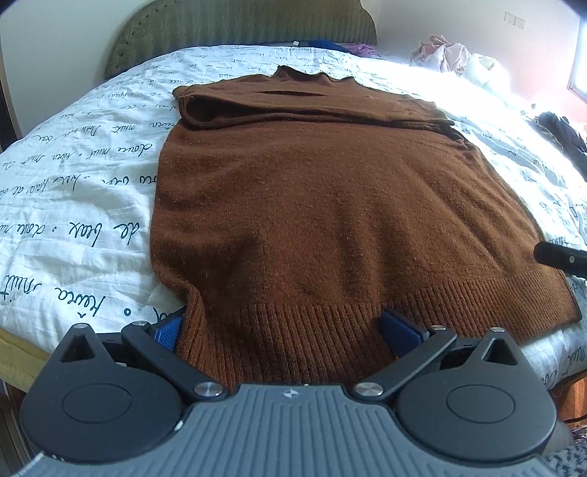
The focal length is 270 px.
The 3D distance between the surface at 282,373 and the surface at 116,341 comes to 2.8in.
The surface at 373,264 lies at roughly 6.3in from the camera.
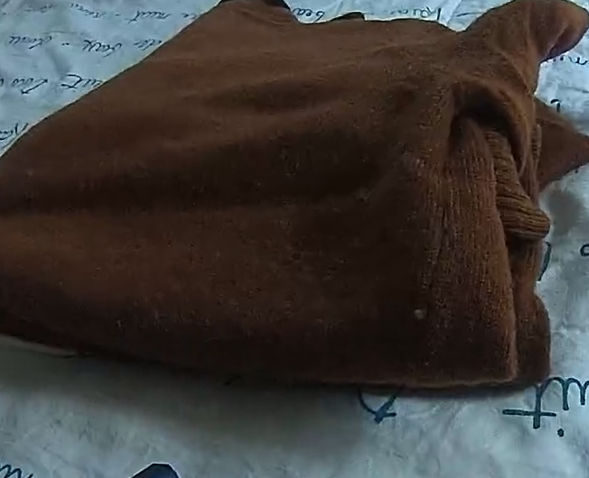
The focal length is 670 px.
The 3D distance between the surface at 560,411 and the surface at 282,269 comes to 3.1in.
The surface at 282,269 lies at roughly 6.7in from the camera.
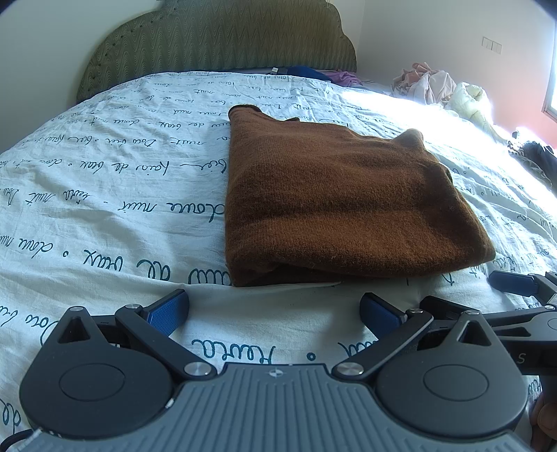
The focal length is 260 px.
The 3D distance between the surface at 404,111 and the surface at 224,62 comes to 36.9in.
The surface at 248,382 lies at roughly 2.2in from the camera.
